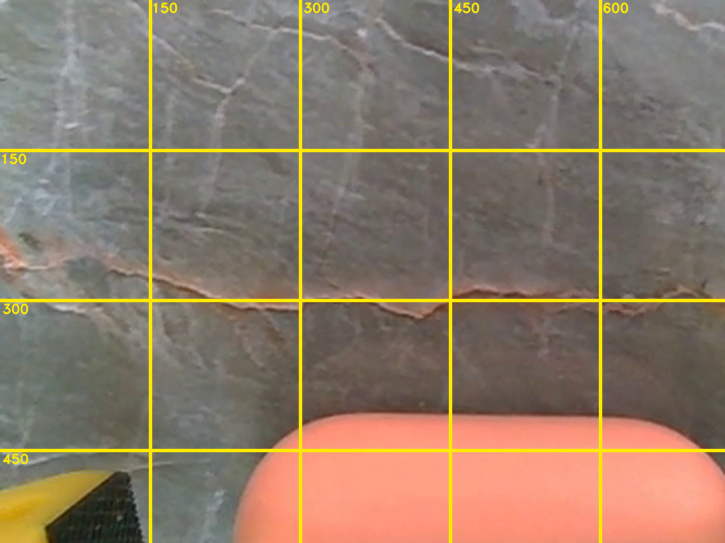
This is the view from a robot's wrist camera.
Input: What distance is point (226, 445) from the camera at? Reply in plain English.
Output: The camera's distance to point (226, 445) comes out to 0.107 m.
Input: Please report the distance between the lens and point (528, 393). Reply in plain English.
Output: The camera is separated from point (528, 393) by 0.100 m.
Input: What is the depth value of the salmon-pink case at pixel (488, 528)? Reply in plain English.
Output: The camera's distance to the salmon-pink case at pixel (488, 528) comes out to 0.084 m.
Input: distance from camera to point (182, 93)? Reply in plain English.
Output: Judging by eye, point (182, 93) is 0.094 m from the camera.
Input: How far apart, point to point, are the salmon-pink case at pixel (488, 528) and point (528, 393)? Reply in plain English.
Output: The straight-line distance between the salmon-pink case at pixel (488, 528) and point (528, 393) is 0.021 m.
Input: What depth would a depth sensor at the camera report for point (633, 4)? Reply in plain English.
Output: Point (633, 4) has a depth from the camera of 0.085 m.
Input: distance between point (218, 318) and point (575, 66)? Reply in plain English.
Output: The distance separating point (218, 318) and point (575, 66) is roughly 0.054 m.
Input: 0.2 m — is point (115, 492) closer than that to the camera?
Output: yes
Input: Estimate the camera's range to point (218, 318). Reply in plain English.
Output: Judging by eye, point (218, 318) is 0.102 m from the camera.
